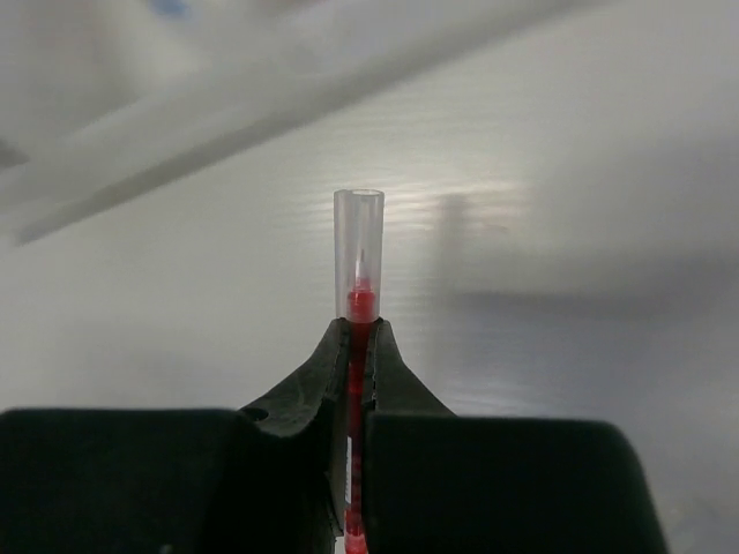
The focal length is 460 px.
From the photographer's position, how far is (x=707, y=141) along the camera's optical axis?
6.55 inches

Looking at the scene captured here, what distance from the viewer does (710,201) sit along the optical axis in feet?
0.551

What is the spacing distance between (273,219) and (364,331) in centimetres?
12.4

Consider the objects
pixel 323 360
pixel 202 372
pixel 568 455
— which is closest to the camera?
pixel 568 455

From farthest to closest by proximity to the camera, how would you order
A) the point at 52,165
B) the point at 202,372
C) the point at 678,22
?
the point at 202,372 → the point at 52,165 → the point at 678,22

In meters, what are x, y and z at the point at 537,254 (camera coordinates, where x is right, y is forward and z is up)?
(0.067, 0.192, 0.008)

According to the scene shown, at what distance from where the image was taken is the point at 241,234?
0.799 feet

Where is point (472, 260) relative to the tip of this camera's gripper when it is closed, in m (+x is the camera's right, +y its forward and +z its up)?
(0.047, 0.053, 0.025)

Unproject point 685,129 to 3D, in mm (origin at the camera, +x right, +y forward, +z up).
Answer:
(115, 168, 54)

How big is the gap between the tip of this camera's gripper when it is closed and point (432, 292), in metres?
0.069

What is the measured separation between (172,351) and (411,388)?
0.737 ft

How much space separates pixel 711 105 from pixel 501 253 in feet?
0.305

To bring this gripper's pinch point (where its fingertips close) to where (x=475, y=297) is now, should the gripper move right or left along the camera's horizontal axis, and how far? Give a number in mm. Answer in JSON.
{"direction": "right", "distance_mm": 49}

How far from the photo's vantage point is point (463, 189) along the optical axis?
20.0cm

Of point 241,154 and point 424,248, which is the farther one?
point 241,154

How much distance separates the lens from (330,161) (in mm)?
221

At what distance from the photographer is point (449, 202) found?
0.203 m

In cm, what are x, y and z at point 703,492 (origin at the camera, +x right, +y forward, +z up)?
(13.0, 18.0, -8.8)

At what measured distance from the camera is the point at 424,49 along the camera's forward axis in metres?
0.184

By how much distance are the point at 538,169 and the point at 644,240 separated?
5.0 centimetres

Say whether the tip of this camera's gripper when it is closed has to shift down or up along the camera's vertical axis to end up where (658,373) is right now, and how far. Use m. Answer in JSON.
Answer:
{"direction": "down", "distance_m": 0.021}

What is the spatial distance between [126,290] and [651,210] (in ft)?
0.933

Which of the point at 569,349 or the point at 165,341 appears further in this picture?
the point at 165,341

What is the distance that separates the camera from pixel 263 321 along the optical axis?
245mm

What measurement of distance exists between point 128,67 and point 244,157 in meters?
0.074

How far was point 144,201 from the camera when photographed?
0.870 feet

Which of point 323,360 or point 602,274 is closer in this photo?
point 323,360
